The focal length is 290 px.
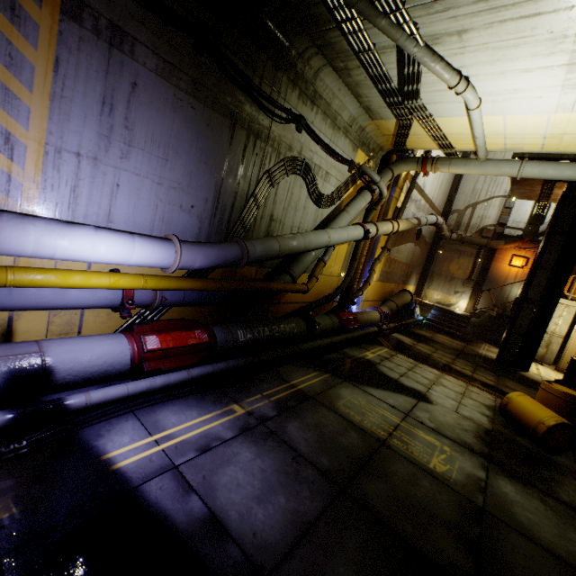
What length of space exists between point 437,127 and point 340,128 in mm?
2735

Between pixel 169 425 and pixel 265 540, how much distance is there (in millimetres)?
1951

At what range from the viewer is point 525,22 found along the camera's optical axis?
4.58 metres

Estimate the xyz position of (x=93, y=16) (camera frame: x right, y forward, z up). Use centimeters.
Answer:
(-262, 388, 365)

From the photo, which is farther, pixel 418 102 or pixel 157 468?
pixel 418 102

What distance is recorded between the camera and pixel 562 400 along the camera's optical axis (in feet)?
21.8

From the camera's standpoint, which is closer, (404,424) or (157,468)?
(157,468)

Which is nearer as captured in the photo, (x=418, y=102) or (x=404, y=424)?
(x=404, y=424)

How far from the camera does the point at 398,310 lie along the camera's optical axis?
1467 centimetres

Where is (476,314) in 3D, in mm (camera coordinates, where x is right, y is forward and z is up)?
(11508, 17578, -1620)

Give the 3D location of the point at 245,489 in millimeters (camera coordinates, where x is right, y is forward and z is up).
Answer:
(-501, 3375, -2357)

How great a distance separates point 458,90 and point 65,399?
351 inches

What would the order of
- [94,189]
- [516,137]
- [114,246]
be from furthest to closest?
[516,137] > [94,189] > [114,246]

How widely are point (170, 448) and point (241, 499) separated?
112 cm

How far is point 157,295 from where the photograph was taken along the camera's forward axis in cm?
496

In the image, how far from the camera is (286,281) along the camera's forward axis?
7797mm

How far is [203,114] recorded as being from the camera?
17.8ft

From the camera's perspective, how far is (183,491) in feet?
10.3

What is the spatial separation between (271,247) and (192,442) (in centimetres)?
385

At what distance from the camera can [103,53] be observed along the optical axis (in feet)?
13.3

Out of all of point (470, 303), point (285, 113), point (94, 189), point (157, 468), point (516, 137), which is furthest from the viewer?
point (470, 303)

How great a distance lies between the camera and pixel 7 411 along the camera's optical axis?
3176 millimetres

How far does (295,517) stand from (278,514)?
196mm
